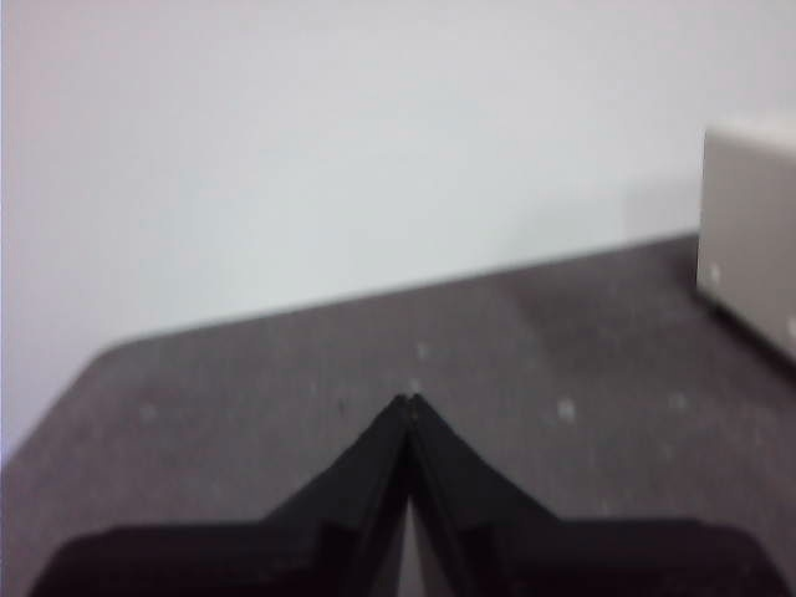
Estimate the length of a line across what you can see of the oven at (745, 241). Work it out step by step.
True span: about 18.0 cm
Opposite edges: (745, 126), (745, 326)
Span in the image = 326 - 126 = 200 px
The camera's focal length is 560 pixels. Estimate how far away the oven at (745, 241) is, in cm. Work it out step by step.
Distance = focal length * true span / span in the image = 560 * 18.0 / 200 = 50.4 cm
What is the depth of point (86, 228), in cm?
72.2
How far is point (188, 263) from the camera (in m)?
0.76
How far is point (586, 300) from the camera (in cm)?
67.1
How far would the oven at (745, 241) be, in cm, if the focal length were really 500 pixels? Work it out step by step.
Distance = focal length * true span / span in the image = 500 * 18.0 / 200 = 45.0 cm
